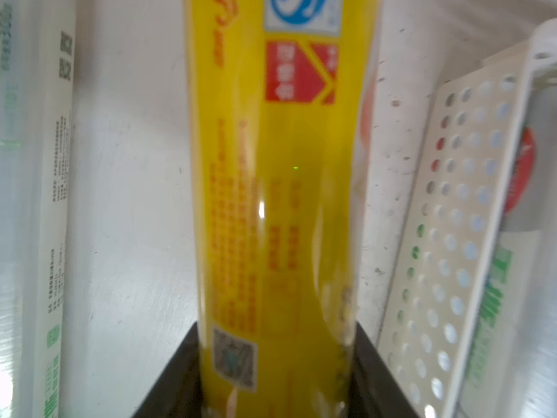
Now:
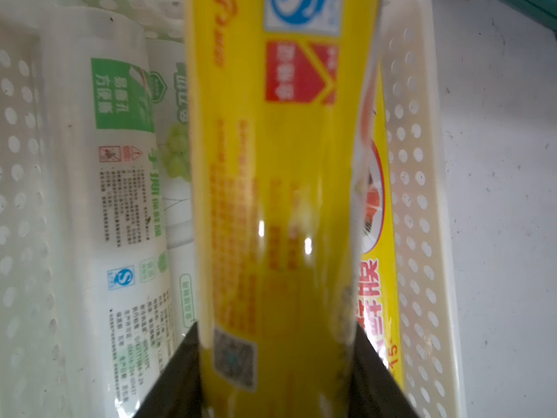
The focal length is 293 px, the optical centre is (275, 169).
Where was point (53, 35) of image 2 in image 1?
out of view
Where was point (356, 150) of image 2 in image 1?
moved
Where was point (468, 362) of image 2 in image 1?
out of view
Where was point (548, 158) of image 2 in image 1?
out of view
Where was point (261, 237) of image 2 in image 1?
moved
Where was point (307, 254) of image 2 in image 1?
moved
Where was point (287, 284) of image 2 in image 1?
moved
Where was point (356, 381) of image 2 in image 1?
on the gripper
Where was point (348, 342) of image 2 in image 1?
on the gripper
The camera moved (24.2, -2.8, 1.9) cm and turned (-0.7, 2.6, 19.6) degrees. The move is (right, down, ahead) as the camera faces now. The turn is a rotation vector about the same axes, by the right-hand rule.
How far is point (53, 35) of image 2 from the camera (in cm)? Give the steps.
Match in image 1: out of view, so can't triangulate
Depth ≈ 13.7 cm
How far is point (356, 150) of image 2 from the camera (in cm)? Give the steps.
Match in image 1: it moved, so can't triangulate
Depth ≈ 6.5 cm
